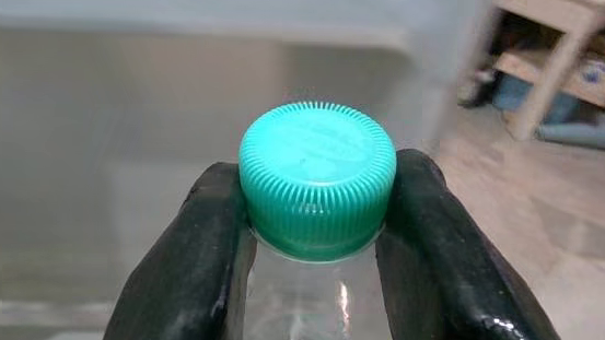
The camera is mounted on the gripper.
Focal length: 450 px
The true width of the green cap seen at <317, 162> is 3 cm.
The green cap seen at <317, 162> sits 8 cm from the camera.
